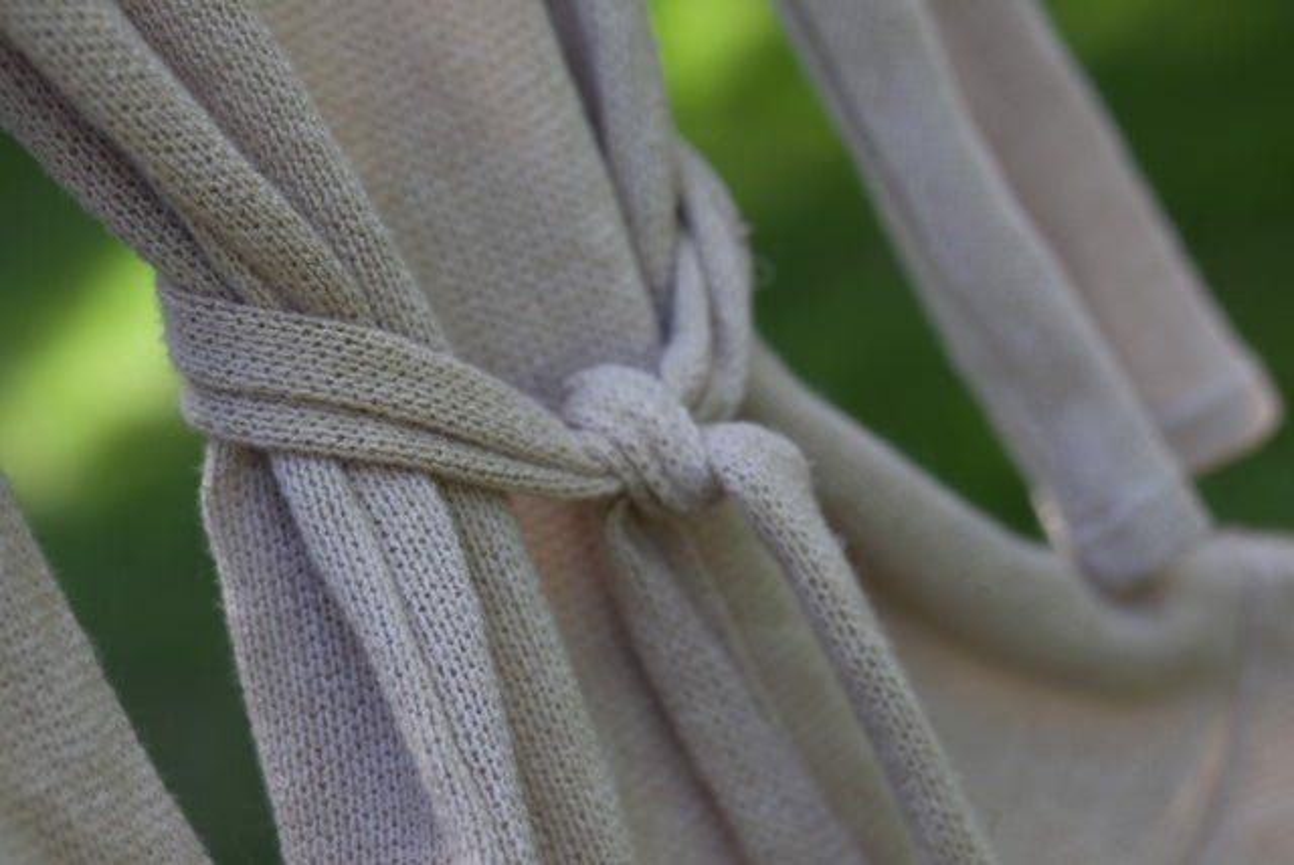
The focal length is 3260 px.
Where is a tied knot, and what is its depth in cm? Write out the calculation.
Pixel: (641, 437)
Edges: (577, 372), (706, 504)
Span in the image = sqrt((706 - 577)**2 + (504 - 372)**2) = 185 px
Physical span ~ 3.0 cm
Distance from the camera = focal length * physical span / span in the image = 3260 * 3.0 / 185 = 52.9 cm
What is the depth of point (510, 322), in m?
0.544
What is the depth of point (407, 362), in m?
0.499
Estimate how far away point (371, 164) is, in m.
0.533
